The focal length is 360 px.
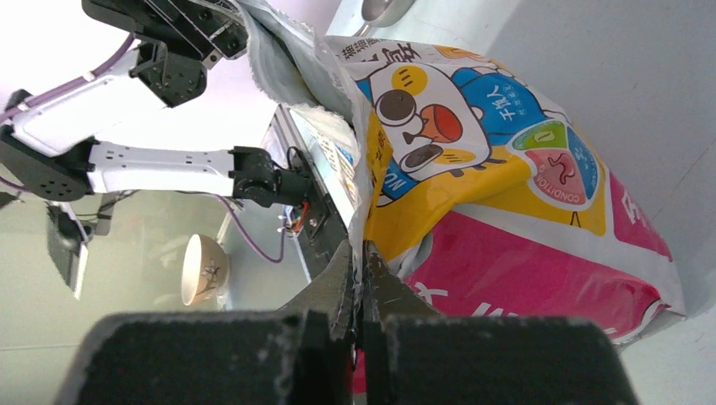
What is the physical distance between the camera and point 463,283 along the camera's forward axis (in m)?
0.16

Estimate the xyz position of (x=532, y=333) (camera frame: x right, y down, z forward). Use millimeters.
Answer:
(16, 12, 33)

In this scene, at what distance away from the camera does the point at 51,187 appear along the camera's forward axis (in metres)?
0.48

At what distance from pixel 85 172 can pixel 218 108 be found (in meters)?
0.41

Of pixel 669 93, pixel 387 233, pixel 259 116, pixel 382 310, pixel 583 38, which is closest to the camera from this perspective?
pixel 382 310

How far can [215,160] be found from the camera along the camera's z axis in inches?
22.52

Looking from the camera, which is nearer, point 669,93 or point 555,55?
point 669,93

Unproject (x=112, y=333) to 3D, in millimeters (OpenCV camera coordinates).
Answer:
(-23, 12, 34)

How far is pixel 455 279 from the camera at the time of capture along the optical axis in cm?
15.9

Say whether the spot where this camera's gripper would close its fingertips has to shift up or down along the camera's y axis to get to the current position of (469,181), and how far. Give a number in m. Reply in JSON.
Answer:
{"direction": "up", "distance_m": 0.026}

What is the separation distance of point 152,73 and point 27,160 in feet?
0.67

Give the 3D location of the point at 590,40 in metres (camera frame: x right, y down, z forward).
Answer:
(0.203, -0.144, 0.317)

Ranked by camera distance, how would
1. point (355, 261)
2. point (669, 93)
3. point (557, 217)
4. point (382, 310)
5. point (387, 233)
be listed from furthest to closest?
point (669, 93)
point (557, 217)
point (387, 233)
point (355, 261)
point (382, 310)

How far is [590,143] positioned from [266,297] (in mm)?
653

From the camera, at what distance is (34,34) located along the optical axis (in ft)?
2.08

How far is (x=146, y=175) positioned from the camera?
526 mm

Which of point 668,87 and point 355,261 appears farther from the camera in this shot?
point 668,87

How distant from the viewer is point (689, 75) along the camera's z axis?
0.26 m

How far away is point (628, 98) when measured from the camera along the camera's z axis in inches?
11.25

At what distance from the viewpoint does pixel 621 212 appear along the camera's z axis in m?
0.20

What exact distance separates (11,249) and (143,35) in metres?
1.13

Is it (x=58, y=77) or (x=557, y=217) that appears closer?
(x=557, y=217)

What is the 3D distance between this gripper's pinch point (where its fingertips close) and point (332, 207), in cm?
46.5

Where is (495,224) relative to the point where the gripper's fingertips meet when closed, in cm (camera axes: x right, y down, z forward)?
(6.0, -0.8, 1.1)

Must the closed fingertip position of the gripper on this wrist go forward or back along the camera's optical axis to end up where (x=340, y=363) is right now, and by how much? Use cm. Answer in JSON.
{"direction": "back", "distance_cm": 9.9}

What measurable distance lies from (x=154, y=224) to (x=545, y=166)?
4.302 ft

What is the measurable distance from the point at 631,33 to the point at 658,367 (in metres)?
0.26
